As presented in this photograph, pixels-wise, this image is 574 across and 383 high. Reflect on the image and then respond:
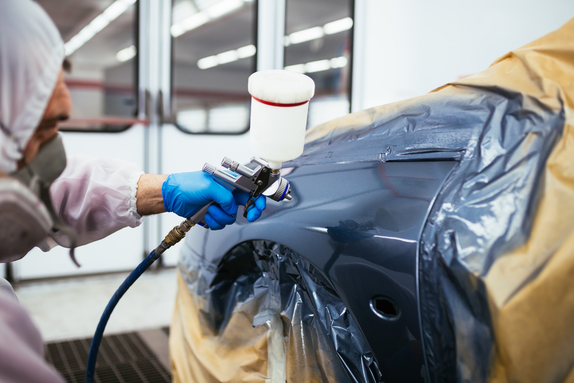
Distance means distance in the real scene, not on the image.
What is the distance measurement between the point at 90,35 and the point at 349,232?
12.6 ft

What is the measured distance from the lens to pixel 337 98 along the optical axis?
4.46 m

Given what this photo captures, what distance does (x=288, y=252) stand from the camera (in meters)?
1.08

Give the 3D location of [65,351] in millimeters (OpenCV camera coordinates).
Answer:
(-1117, 807, 2166)

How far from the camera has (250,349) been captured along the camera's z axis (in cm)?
120

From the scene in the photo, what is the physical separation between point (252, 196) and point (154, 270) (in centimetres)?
269

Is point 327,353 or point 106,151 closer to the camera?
point 327,353

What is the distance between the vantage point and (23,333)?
2.37 ft

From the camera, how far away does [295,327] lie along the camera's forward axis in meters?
1.07

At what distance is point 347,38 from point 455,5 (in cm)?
100

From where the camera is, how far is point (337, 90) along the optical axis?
496 cm

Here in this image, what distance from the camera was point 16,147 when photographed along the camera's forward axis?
28.9 inches

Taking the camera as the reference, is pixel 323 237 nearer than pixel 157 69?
Yes

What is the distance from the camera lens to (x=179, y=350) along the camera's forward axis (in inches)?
61.6

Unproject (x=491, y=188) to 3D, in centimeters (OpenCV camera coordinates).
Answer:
(36, -1, 76)

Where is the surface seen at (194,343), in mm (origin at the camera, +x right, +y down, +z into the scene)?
(-303, 500, 1418)

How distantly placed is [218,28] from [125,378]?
1240 centimetres

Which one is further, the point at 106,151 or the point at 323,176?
the point at 106,151

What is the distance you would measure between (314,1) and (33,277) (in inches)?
324

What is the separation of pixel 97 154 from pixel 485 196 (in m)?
3.07

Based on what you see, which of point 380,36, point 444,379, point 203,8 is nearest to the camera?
point 444,379

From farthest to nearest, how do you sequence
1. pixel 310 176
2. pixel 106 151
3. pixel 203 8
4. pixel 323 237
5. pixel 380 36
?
pixel 203 8, pixel 380 36, pixel 106 151, pixel 310 176, pixel 323 237

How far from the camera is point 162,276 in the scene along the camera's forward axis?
3.44 m
